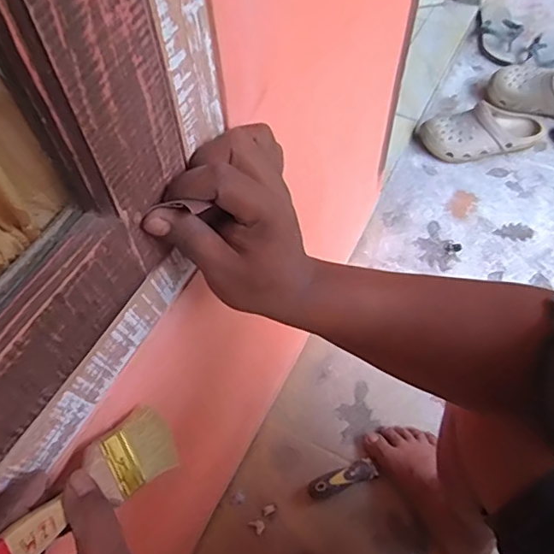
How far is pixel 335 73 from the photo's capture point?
808mm

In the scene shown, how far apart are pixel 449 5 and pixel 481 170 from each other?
0.624 meters

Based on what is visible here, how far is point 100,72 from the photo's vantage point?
236 millimetres

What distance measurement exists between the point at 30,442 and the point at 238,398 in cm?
60.7

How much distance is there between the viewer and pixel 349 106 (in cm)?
84.4

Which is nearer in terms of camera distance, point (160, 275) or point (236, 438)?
point (160, 275)

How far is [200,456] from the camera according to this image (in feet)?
2.795

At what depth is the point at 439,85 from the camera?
135.3cm

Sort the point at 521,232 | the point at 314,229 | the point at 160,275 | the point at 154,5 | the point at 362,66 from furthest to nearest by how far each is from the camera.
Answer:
the point at 521,232, the point at 314,229, the point at 362,66, the point at 160,275, the point at 154,5

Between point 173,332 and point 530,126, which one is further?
point 530,126

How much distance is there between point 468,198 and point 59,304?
3.352 feet

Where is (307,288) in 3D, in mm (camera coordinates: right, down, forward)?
(21, 8, 366)

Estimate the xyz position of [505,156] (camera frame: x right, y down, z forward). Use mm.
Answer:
(519, -273, 1180)

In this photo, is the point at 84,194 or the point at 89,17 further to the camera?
the point at 84,194

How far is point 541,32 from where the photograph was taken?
1419 millimetres

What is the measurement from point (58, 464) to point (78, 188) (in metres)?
0.181

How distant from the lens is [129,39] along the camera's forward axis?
0.802 feet

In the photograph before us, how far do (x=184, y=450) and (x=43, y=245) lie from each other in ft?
2.109

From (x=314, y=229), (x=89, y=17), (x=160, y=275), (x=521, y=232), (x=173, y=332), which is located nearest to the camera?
(x=89, y=17)

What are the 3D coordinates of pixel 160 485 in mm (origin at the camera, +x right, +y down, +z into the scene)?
(-182, 325, 810)

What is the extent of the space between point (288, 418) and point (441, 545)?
299 millimetres

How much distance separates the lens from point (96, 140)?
252 millimetres

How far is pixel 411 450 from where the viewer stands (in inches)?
32.25
